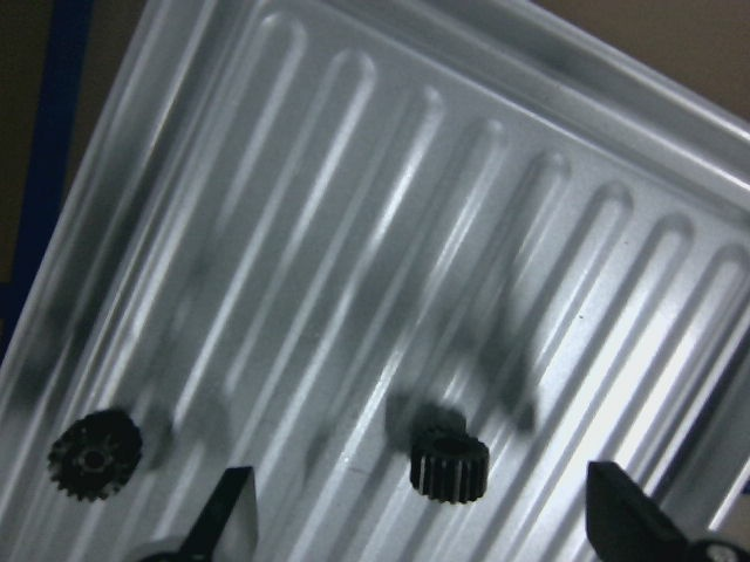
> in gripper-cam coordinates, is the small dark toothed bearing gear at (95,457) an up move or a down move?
up
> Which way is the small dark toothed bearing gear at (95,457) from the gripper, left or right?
left
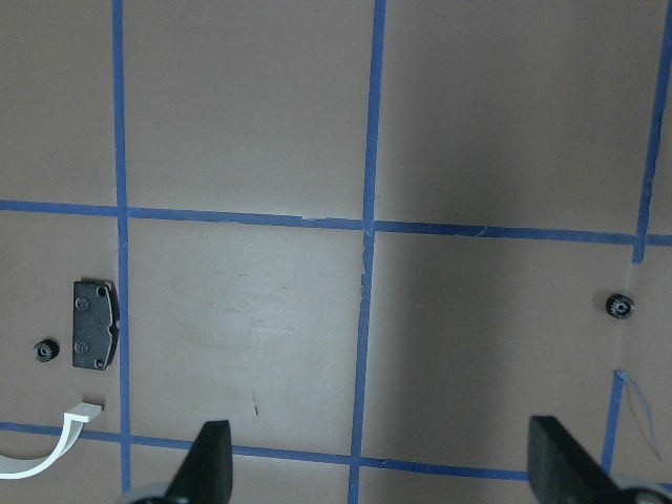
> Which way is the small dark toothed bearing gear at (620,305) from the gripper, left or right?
right
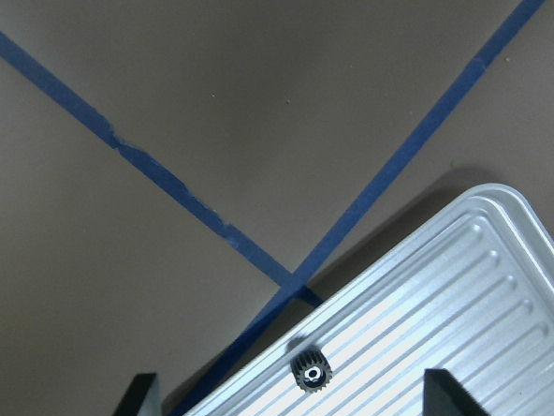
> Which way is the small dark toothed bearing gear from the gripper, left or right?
right
